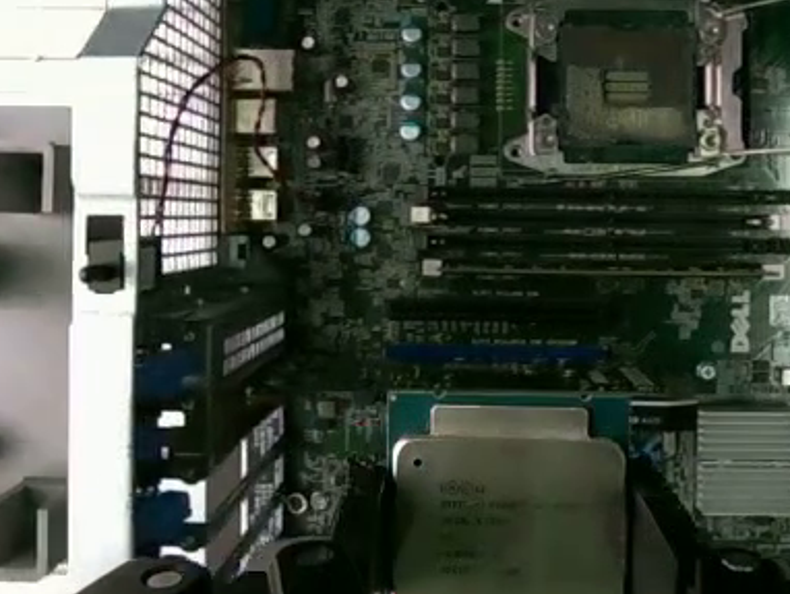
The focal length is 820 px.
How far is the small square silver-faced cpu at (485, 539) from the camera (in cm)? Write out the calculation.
True size ≈ 4.1 cm
Endpoints: (398, 539), (625, 539)
Size in the image = 625 - 398 = 227 px
Distance from the camera = focal length * true size / size in the image = 820 * 4.1 / 227 = 14.8 cm
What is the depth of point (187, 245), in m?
0.28
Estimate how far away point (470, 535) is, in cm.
14.9
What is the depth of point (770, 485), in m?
0.34
